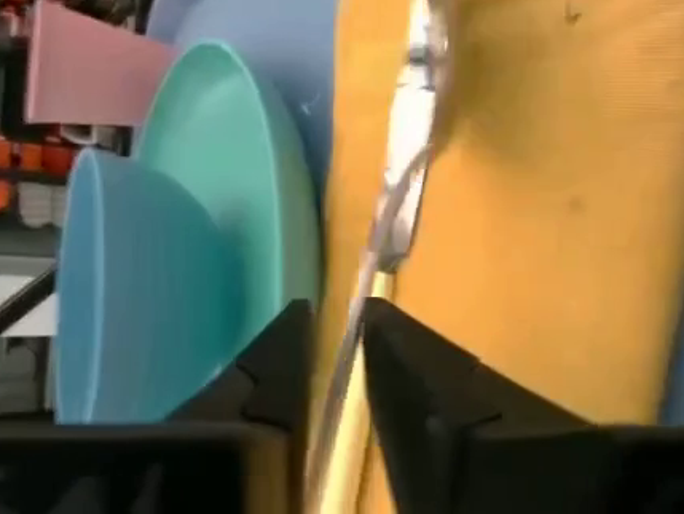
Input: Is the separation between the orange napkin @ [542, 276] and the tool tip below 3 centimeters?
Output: no
